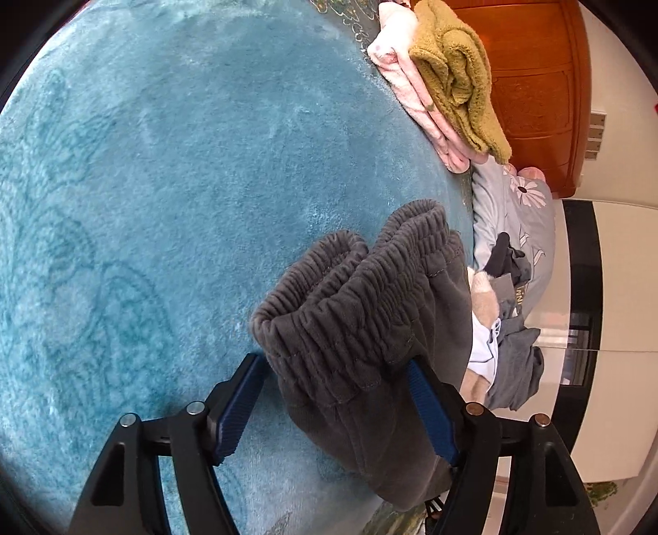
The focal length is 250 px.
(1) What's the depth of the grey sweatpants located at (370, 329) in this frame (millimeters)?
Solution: 111 mm
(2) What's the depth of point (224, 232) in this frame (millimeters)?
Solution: 99 mm
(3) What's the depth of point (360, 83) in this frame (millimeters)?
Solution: 172 mm
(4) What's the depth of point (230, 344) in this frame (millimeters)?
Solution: 103 mm
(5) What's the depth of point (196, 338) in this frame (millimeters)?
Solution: 91 mm
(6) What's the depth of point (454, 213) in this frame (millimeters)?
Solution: 412 mm
